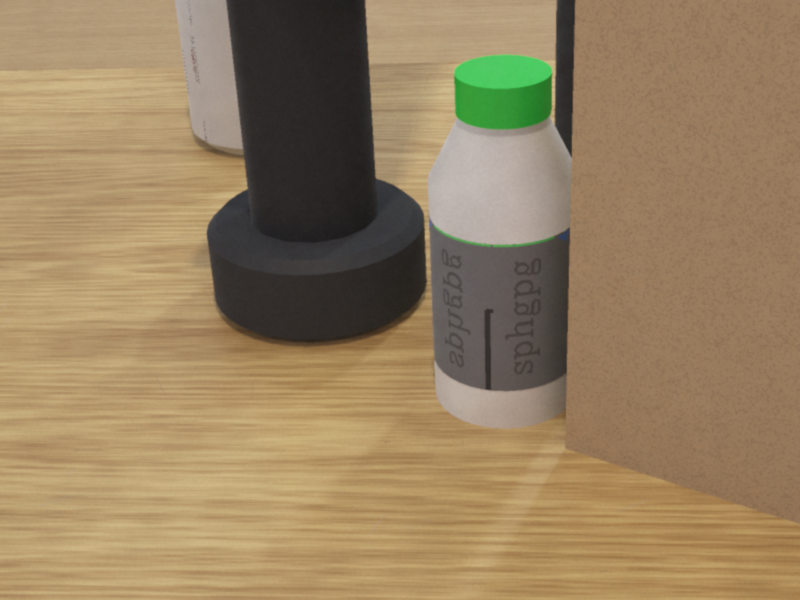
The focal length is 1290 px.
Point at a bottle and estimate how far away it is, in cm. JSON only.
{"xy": [501, 247], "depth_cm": 39.8}
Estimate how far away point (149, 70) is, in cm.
75.9
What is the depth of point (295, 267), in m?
0.468
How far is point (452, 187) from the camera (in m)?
0.399
